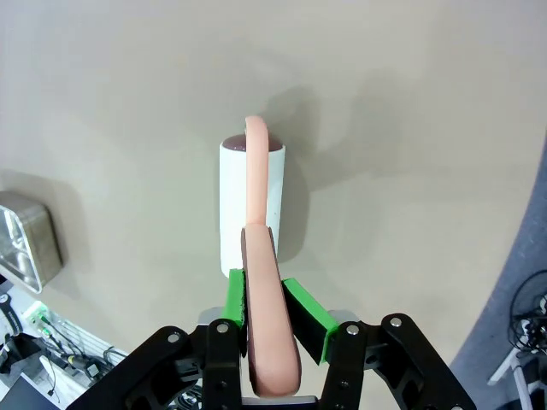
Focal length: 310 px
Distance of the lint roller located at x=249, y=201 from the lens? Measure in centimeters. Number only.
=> 17.2
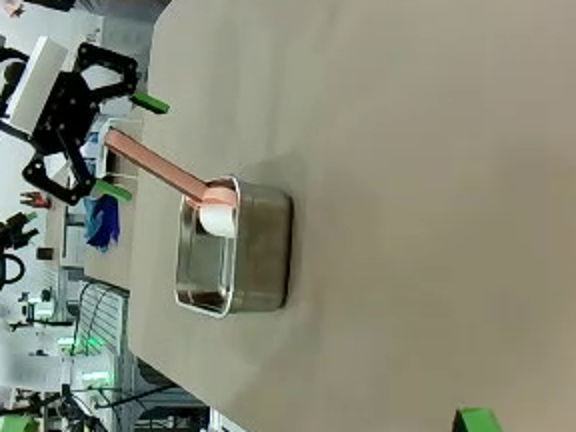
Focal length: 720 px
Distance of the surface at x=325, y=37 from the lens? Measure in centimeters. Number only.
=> 62.3
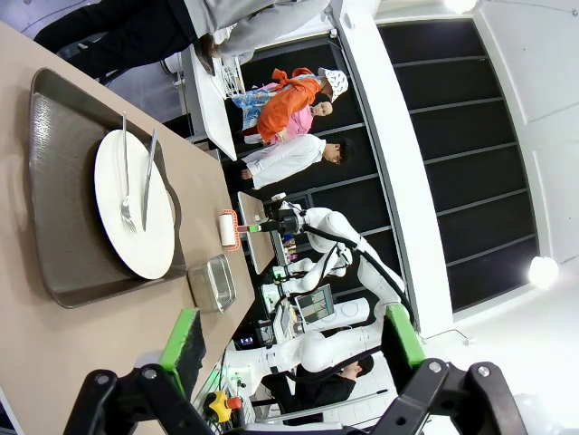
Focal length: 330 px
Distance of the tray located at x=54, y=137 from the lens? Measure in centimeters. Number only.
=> 34.2
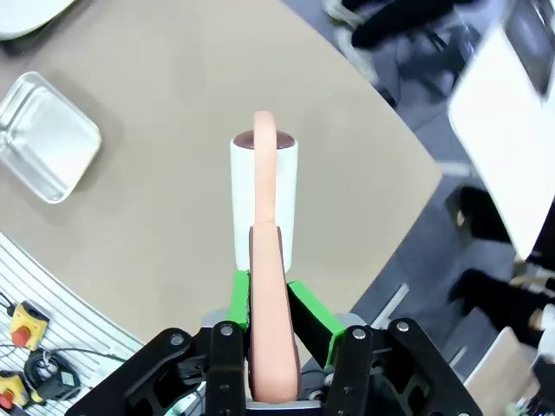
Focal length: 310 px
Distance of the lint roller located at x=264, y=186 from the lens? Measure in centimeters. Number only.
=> 16.9
